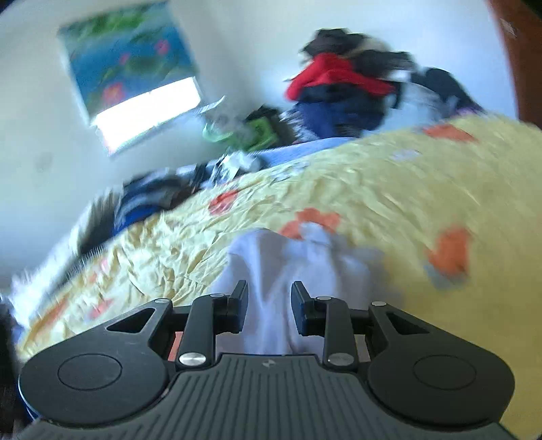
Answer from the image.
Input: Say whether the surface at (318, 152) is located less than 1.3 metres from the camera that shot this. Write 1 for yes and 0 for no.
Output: 1
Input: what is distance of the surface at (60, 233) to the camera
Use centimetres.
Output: 152.0
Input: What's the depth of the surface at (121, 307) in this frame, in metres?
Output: 0.367
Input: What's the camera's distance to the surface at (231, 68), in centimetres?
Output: 243.8
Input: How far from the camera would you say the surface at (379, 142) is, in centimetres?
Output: 52.7
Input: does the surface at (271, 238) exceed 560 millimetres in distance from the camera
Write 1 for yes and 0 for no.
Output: 0
